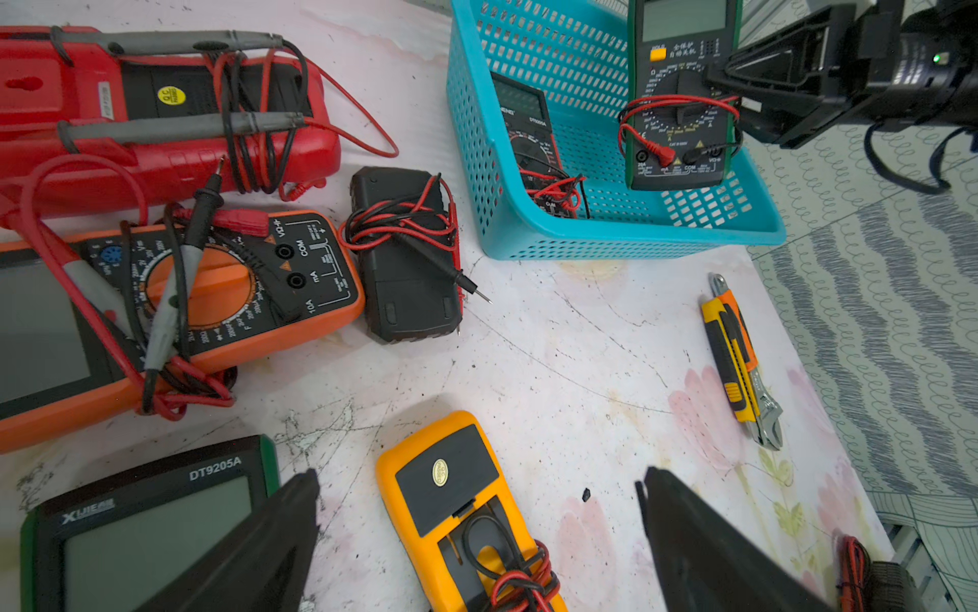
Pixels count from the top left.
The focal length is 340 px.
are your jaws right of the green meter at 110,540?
Yes.
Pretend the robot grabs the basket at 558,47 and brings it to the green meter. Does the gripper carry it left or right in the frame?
Left.
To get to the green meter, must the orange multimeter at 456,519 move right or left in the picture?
Left.
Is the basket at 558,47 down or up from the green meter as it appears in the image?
Up.
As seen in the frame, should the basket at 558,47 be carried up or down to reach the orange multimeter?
Down.
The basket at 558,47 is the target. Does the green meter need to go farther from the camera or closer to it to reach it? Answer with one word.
Farther.
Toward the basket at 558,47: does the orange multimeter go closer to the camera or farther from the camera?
Farther.
